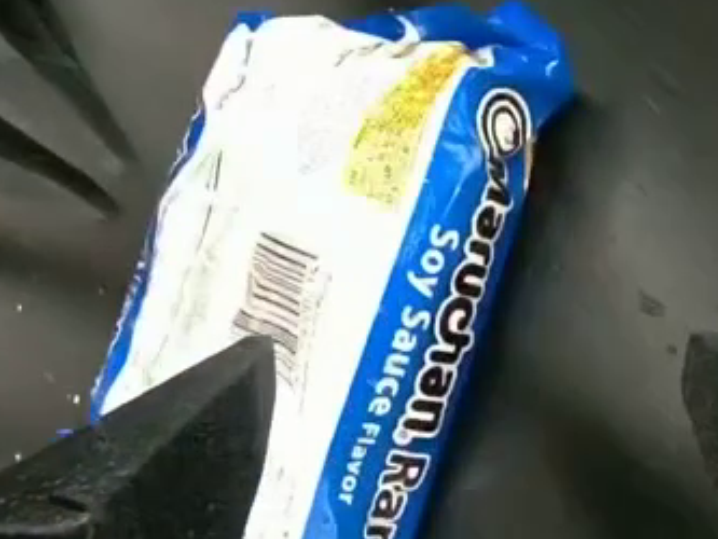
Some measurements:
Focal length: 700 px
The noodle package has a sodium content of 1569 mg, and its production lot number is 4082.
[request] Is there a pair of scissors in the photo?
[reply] No
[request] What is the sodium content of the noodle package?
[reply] The sodium content of the noodle package is 1569 mg.
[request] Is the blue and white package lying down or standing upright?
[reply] Lying down
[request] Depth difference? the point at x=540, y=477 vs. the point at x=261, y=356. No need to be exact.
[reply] 25 mm.
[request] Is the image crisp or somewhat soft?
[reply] Somewhat soft and blurry
